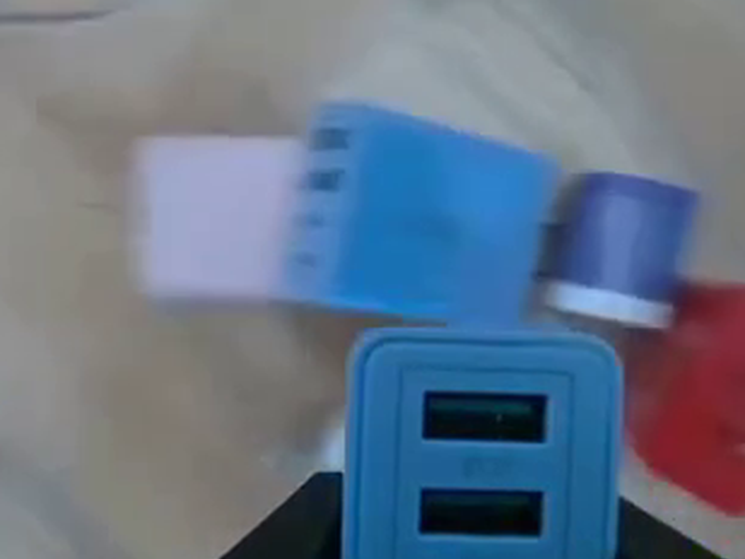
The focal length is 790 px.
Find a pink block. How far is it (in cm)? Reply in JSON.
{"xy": [215, 181], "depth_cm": 19.6}
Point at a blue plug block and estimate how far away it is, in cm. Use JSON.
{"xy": [483, 427], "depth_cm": 8.0}
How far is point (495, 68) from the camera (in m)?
0.213
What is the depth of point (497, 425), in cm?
8.0
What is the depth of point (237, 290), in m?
0.201
